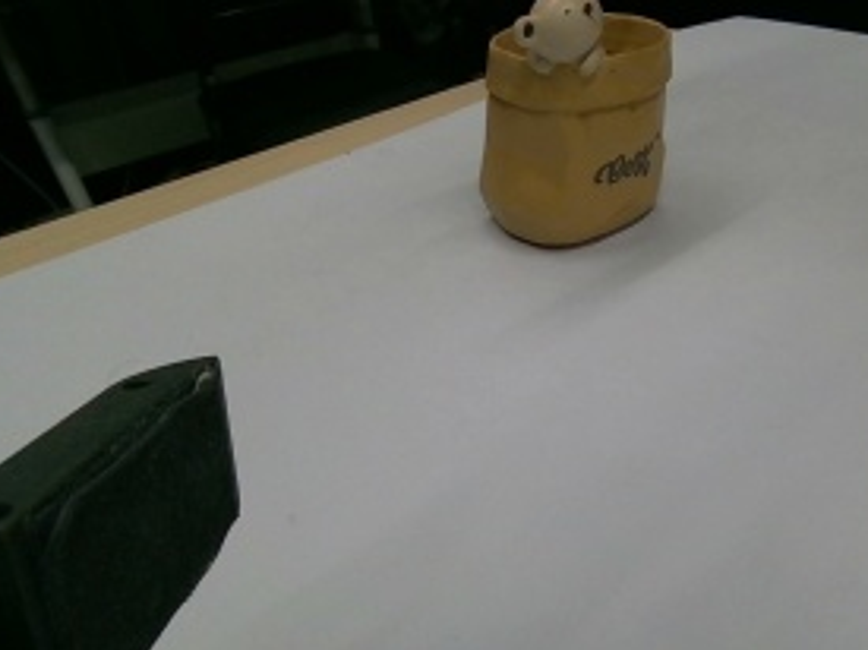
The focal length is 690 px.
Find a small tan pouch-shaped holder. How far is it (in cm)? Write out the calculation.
Location: (576, 143)
Opposite edges: (487, 119), (660, 129)
Size in pixels = √((660 - 487)² + (129 - 119)²) = 173 px
Physical size ≈ 7.3 cm
Distance from the camera = focal length · physical size / size in pixels = 690 · 7.3 / 173 = 29.1 cm
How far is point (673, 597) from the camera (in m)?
0.169
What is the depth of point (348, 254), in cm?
31.2
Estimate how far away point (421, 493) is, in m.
0.200
